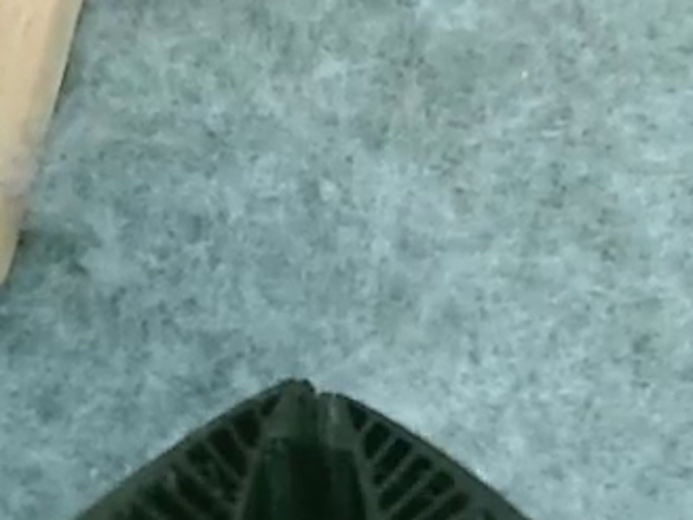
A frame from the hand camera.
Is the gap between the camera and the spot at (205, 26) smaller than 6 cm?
nope
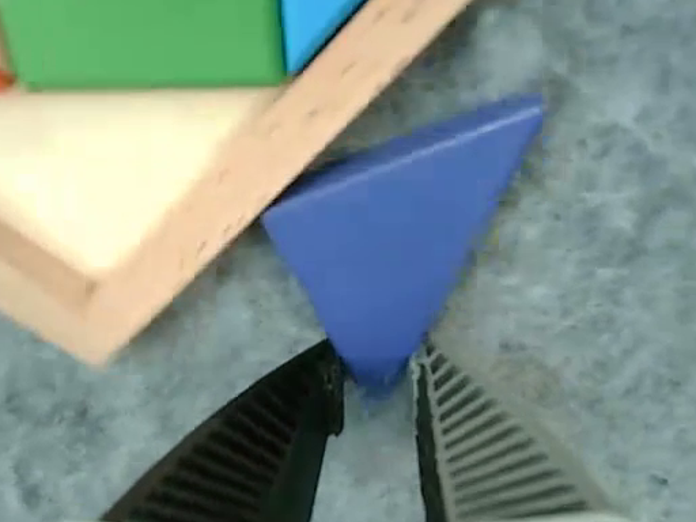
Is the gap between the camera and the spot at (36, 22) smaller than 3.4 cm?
nope
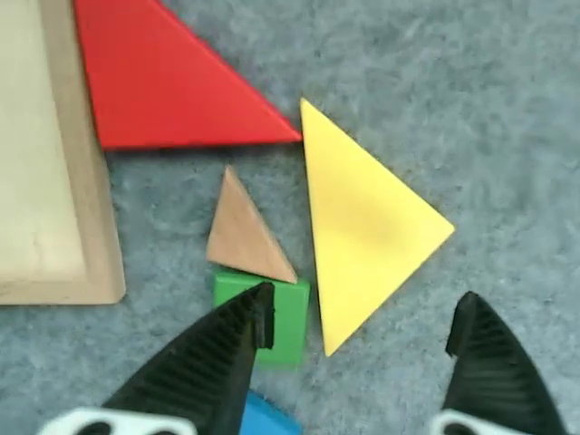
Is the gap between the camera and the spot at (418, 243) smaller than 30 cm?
yep
